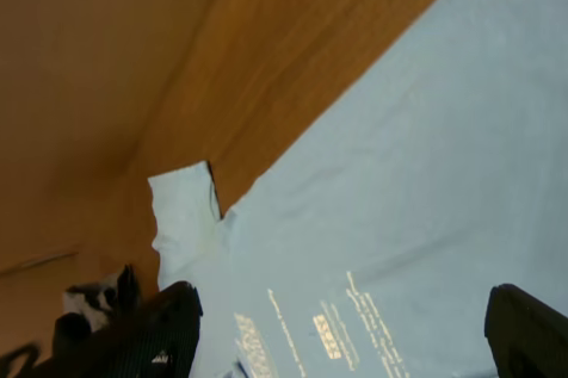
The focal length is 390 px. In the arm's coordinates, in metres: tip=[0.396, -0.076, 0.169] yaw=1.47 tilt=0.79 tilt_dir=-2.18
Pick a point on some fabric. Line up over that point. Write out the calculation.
Fabric: pixel (511, 161)
Spot straight below the gripper: (543, 204)
Error right in the picture ≈ -0.020 m
Error up in the picture ≈ 0.024 m
Picture right, in the arm's axes = (cos(yaw), sin(yaw)) = (cos(1.47), sin(1.47)) = (0.101, 0.995)
Picture up, in the arm's axes = (-sin(yaw), cos(yaw)) = (-0.995, 0.101)
Move = error right × picture right + error up × picture up = -0.020 × (0.101, 0.995) + 0.024 × (-0.995, 0.101) = (-0.026, -0.017) m
Goal = tip + move = (0.396, -0.076) + (-0.026, -0.017) = (0.370, -0.093) m
Distance to move = √((-0.026)² + (-0.017)²) = 0.031 m
Lined up already (within 0.02 m)? 0.031 ≥ 0.02, so no
